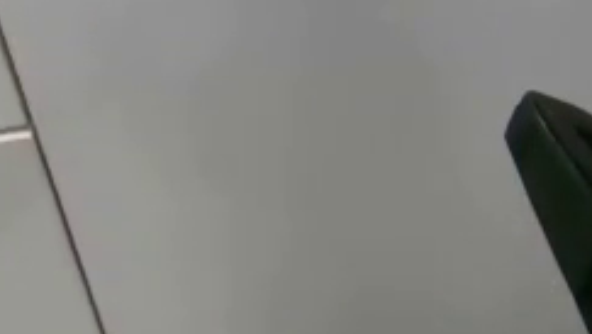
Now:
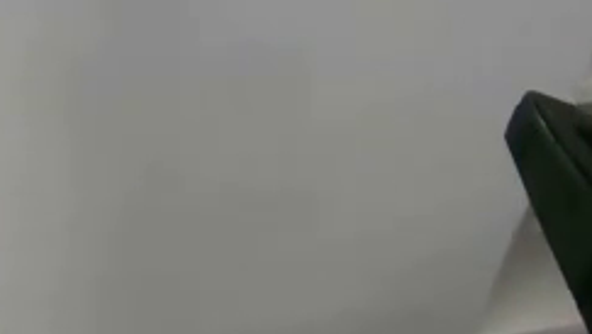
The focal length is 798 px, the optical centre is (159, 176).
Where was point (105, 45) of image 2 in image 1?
[260, 180]
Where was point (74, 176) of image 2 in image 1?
[228, 313]
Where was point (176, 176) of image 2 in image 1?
[349, 308]
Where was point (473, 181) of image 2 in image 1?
out of view
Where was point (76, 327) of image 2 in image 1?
out of view
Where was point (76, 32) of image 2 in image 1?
[224, 169]
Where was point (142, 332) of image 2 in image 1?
out of view
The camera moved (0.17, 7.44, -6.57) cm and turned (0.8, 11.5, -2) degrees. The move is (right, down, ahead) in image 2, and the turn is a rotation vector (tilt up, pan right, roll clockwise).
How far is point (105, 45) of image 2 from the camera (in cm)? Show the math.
Match in image 1: (260, 180)
Lens distortion: small
Without the rotation = (260, 180) rotated by (-0.8, -11.5, 2) degrees = (99, 192)
Parallax in y = 192 - 45 = 147 px
Pixels from centre = 192 - 176 = 16 px
Depth = (focal length * move down - pixels from centre * move ahead) / parallax = (798 * 7.44 - 16 * (-6.57)) / 147 = (5937.12 - (-105.12)) / 147 = 6042.24 / 147 = 41.1 cm
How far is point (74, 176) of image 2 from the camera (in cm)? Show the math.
Match in image 1: (228, 313)
Lens distortion: small
Without the rotation = (228, 313) rotated by (-0.8, -11.5, 2) degrees = (62, 325)
Parallax in y = 325 - 176 = 149 px
Pixels from centre = 325 - 176 = 149 px
Depth = (focal length * move down - pixels from centre * move ahead) / parallax = (798 * 7.44 - 149 * (-6.57)) / 149 = (5937.12 - (-978.93)) / 149 = 6916.05 / 149 = 46.4 cm
